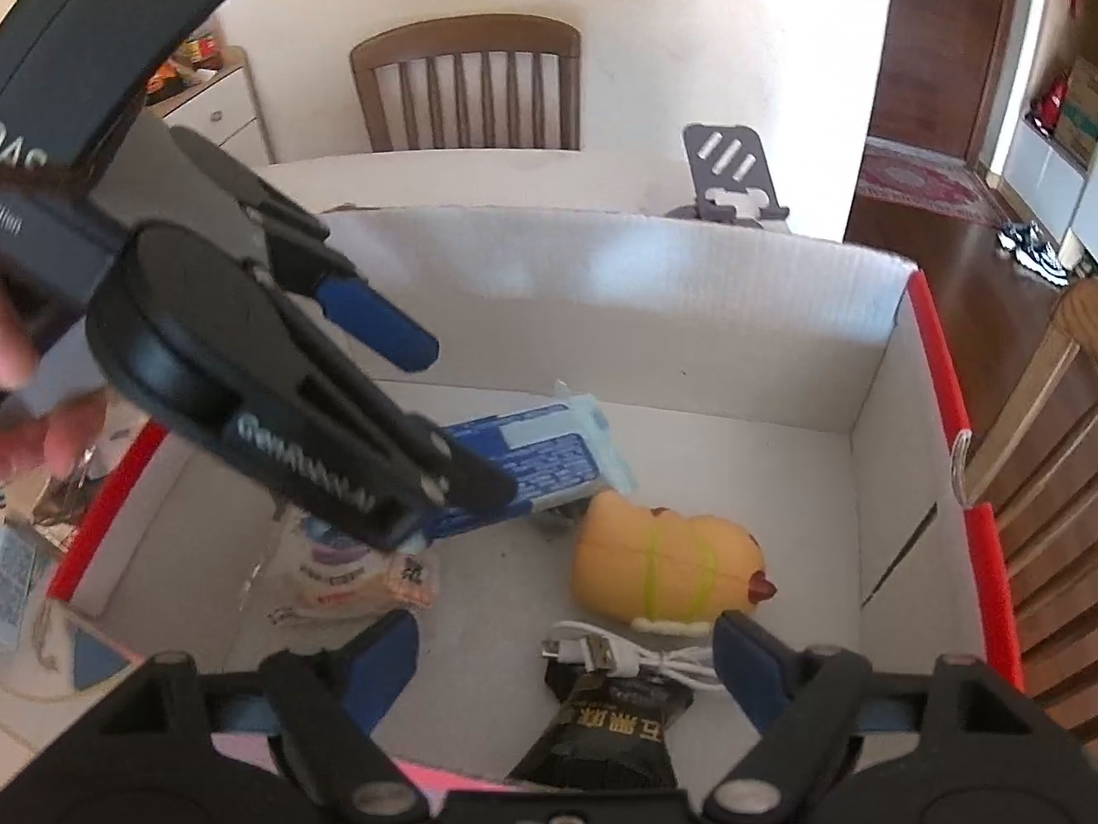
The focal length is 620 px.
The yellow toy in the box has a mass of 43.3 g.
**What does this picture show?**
Black grippers work over an open white box with red edges that holds several small items, with a table and wooden chairs around it.

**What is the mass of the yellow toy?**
43.3 g

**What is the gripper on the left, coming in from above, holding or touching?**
A blue packet

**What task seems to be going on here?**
Moving small items into or out of a box

**Compute the real length of the yellow toy at (665, 566). I need it in millimeters.**
76

